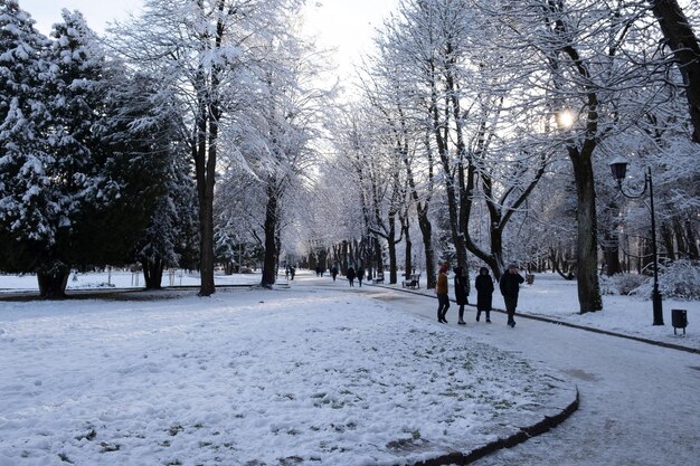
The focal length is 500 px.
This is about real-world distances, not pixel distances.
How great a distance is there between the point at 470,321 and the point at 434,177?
1077cm

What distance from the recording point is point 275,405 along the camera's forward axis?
5.46m

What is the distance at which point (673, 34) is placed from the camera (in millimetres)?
7465

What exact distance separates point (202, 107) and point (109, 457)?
17881 millimetres

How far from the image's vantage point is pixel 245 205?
1149 inches

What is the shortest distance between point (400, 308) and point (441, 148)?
31.5 feet

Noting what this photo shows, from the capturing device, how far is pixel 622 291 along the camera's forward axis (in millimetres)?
24250

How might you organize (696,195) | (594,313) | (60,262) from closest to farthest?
(594,313), (60,262), (696,195)

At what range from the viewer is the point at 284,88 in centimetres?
2211

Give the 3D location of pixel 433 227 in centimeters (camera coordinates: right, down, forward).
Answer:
(821, -55, 4881)

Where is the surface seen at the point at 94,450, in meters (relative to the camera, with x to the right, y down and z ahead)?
(-2.10, 1.79, 4.07)

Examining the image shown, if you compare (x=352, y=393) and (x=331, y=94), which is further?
(x=331, y=94)

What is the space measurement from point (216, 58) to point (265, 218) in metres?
14.1

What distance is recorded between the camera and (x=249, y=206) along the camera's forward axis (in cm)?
2930

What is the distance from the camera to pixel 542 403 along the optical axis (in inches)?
231

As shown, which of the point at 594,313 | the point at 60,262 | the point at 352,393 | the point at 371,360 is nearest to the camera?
the point at 352,393

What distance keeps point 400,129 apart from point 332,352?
18863 mm

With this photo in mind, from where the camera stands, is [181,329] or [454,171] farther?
[454,171]

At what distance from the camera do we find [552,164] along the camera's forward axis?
23.4 meters

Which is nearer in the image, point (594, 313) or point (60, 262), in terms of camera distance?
point (594, 313)

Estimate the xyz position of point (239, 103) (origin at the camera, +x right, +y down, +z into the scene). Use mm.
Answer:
(-4497, -5296, 20219)

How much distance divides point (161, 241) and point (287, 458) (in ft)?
72.4

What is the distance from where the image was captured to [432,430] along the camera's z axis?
4.77 m
